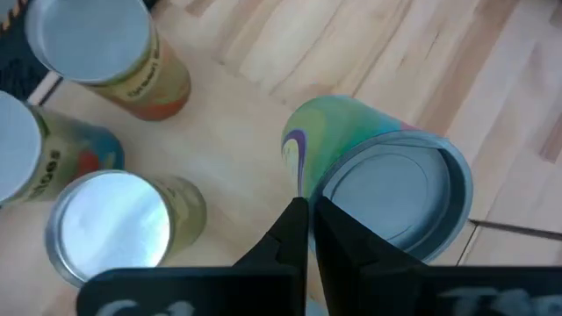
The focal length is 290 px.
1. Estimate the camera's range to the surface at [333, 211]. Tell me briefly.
Estimated at 3.6 inches.
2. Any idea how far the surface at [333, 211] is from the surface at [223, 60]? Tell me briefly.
Roughly 10.8 inches in a straight line.
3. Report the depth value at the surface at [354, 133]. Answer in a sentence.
It's roughly 4.3 inches from the lens.
